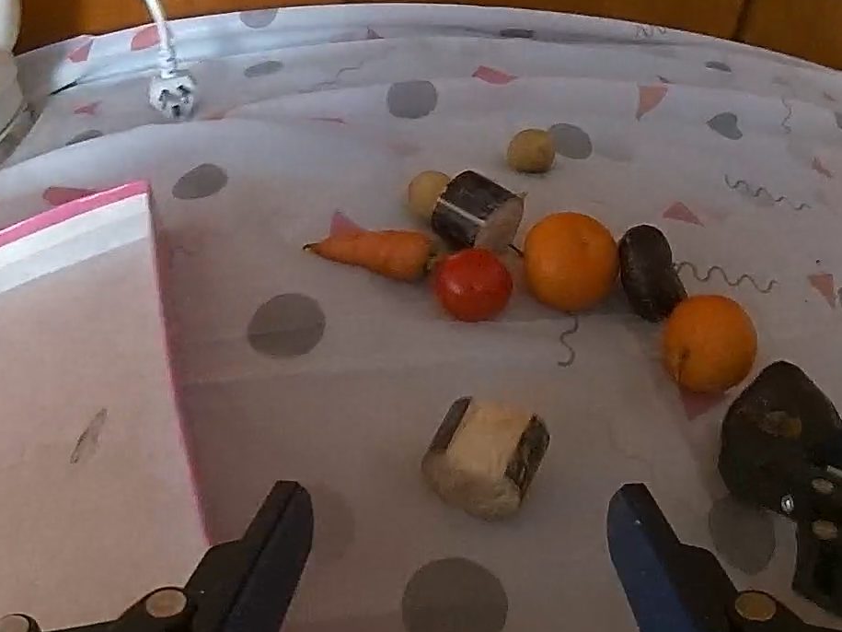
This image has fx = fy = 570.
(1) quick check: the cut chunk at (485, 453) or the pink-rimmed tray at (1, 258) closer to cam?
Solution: cut chunk
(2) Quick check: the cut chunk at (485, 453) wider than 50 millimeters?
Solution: no
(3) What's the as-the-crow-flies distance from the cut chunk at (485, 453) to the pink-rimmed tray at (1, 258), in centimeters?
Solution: 24.1
